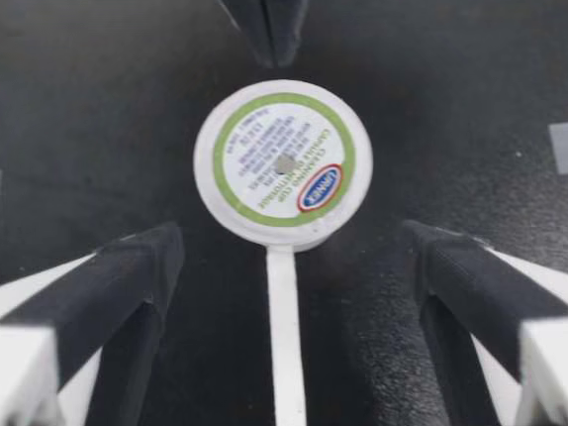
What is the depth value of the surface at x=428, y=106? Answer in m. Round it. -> Close to 0.22 m.
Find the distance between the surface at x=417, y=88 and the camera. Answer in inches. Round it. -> 9 in.
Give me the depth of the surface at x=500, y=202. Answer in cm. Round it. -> Approximately 21 cm.
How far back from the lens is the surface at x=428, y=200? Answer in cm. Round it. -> I'd estimate 21 cm.
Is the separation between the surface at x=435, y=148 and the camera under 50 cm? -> yes
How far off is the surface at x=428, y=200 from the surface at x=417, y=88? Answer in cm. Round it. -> Close to 4 cm.
